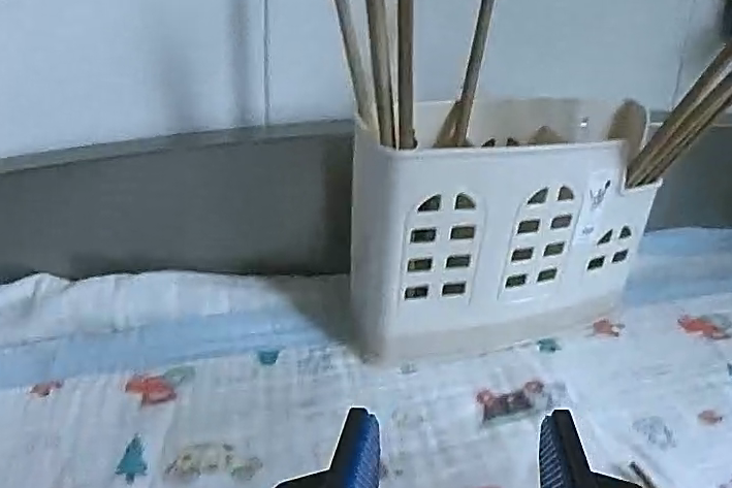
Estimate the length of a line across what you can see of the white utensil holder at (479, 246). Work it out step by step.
Physical size ≈ 15.2 cm
Edges: (497, 99), (509, 343)
Size in the image = √((509 - 497)² + (343 - 99)²) = 244 px
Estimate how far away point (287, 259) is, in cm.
42.7
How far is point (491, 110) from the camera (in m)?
0.38
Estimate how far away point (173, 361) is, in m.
0.36
